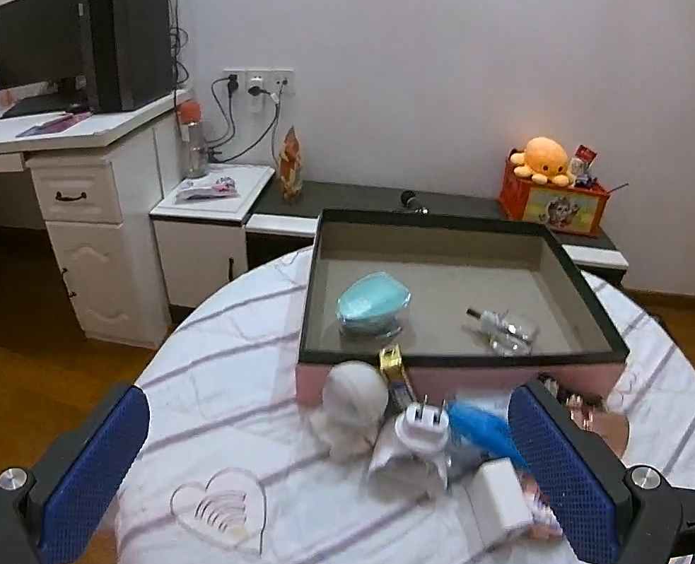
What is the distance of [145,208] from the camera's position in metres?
1.174

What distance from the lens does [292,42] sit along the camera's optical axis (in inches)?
48.76

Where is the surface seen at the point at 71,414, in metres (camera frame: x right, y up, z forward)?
(-0.816, -0.409, 1.068)

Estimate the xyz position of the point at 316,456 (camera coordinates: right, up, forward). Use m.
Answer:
(-0.021, -0.127, 0.297)

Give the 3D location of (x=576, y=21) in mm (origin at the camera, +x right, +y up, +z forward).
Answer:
(767, 835, 1095)

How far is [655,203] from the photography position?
1404mm

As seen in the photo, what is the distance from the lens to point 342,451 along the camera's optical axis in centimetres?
29.4

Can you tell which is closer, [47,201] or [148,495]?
[148,495]

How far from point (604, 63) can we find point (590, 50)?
0.072 meters

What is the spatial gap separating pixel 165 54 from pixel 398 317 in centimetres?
123.2

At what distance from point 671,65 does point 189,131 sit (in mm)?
1734

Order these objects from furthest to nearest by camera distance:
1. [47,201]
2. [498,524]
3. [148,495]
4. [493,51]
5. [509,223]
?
[493,51]
[47,201]
[509,223]
[148,495]
[498,524]

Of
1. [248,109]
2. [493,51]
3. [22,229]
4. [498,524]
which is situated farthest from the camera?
[22,229]

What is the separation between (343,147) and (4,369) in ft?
4.704

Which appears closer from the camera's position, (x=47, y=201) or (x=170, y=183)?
(x=47, y=201)

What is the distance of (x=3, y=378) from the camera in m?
1.119

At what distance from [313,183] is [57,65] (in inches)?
40.67

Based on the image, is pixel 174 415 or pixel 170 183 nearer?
pixel 174 415

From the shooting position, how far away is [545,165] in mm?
1191

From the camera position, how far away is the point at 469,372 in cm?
31.8

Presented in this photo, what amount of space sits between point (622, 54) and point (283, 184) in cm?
126.9

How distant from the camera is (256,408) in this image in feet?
1.082

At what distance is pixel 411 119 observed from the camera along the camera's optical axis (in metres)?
1.354
